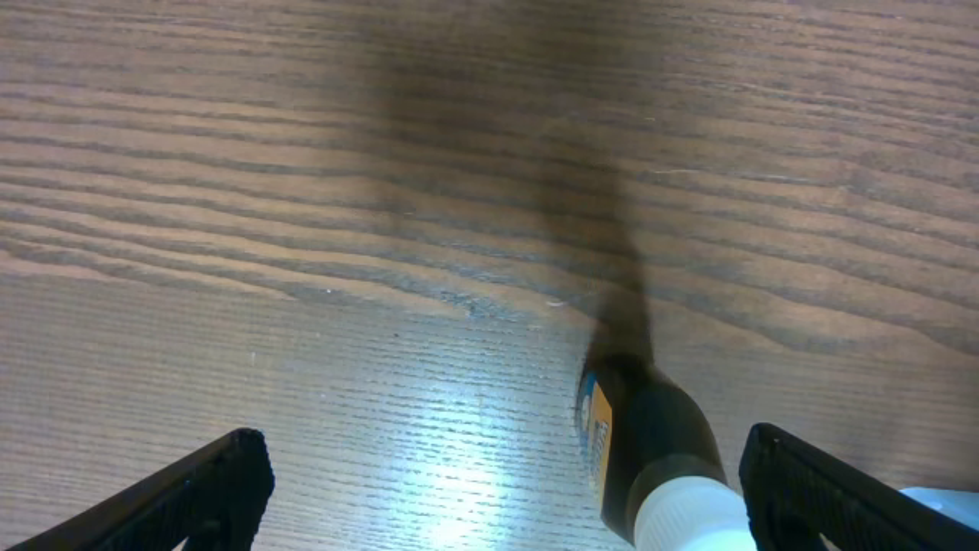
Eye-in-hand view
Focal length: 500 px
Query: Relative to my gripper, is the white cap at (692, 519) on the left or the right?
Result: Right for the white cap at (692, 519).
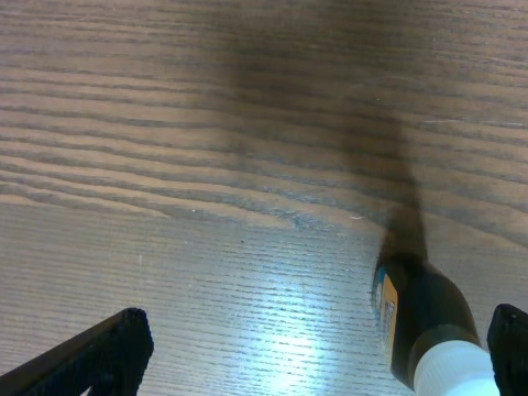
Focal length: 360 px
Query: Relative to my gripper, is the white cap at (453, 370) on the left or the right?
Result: Right for the white cap at (453, 370).
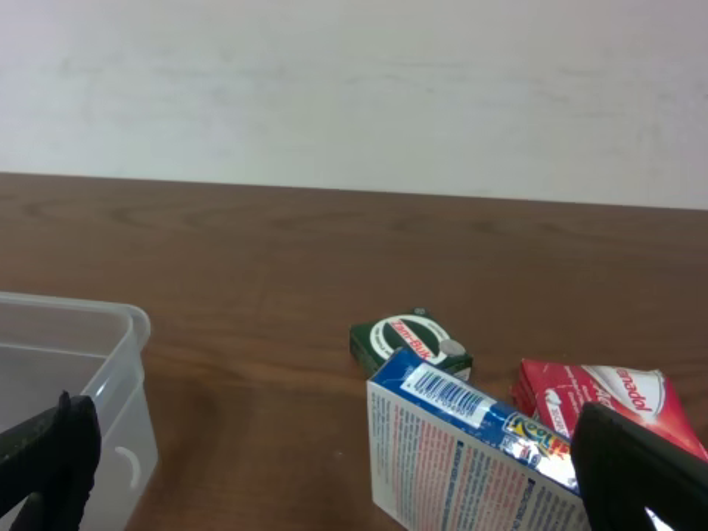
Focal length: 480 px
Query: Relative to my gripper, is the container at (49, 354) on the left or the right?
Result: Left for the container at (49, 354).
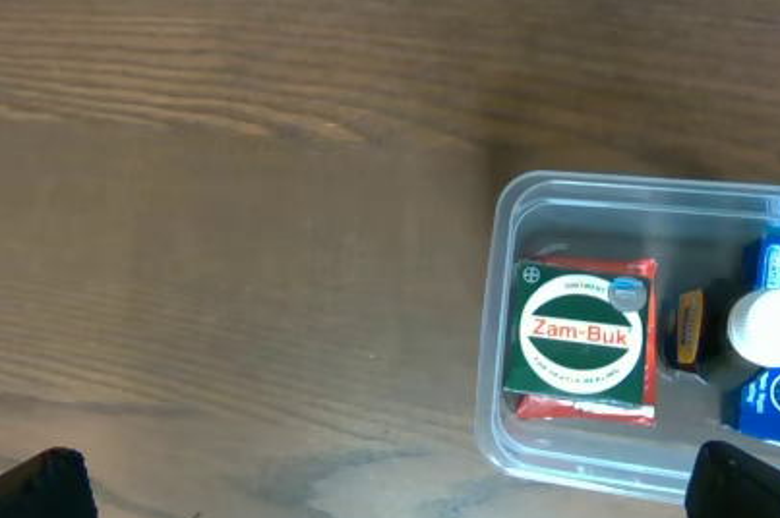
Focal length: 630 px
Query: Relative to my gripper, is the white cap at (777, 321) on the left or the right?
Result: Right for the white cap at (777, 321).
